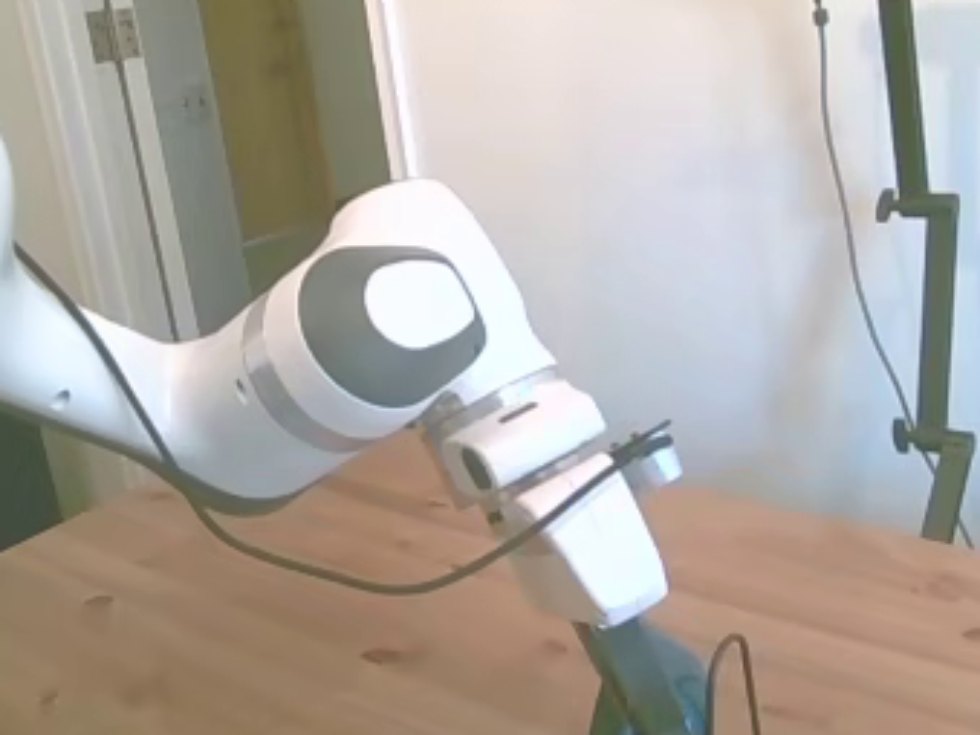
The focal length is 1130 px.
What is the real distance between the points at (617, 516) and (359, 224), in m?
0.200
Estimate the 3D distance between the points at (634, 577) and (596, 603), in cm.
2.1
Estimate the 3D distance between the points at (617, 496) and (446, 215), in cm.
18.2
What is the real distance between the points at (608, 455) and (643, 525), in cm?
3.6
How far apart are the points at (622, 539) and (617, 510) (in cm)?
1.3
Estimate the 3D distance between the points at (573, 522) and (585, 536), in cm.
0.8
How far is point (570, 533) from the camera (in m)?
0.523
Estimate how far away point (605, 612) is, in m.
0.519
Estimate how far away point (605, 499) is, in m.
0.529
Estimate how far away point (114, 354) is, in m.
0.568
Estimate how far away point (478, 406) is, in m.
0.590
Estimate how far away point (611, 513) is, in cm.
52.7
